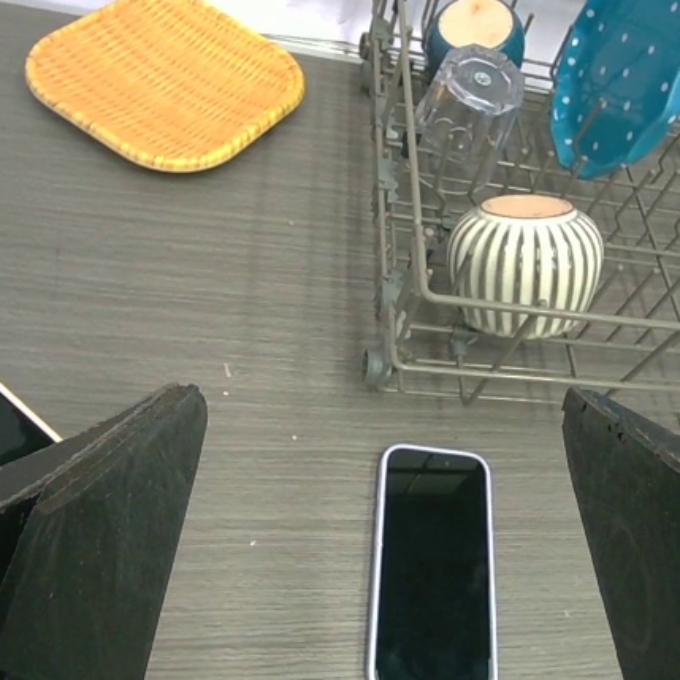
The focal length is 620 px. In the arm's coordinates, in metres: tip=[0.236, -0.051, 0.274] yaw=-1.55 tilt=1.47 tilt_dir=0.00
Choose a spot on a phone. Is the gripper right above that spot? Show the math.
Phone: pixel (431, 649)
Spot straight below the gripper: (287, 599)
Error right in the image ≈ 0.084 m
Error up in the image ≈ -0.026 m
Image right, in the arm's axes = (cos(yaw), sin(yaw)) = (cos(-1.55), sin(-1.55)) = (0.021, -1.000)
Image up, in the arm's axes = (-sin(yaw), cos(yaw)) = (1.000, 0.021)
Move = error right × image right + error up × image up = 0.084 × (0.021, -1.000) + (-0.026) × (1.000, 0.021) = (-0.024, -0.085) m
New position = tip + move = (0.236, -0.051) + (-0.024, -0.085) = (0.212, -0.136) m
Length of the move = √((-0.024)² + (-0.085)²) = 0.088 m
Lined up (within 0.02 m)? 0.088 ≥ 0.02, so no
